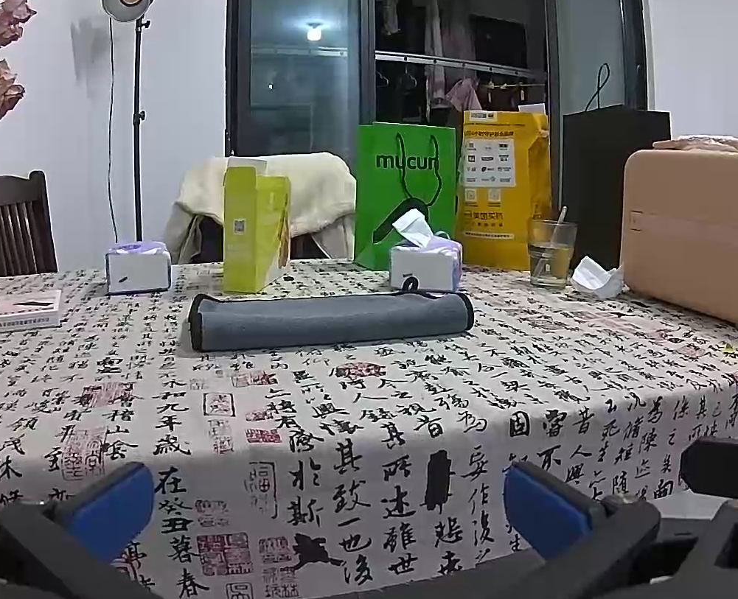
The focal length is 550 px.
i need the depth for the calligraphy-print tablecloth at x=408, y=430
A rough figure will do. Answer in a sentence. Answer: That's 36 centimeters.
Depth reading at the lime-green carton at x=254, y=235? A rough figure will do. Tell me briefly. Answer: Roughly 76 centimeters from the viewpoint.
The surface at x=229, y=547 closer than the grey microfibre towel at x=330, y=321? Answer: yes
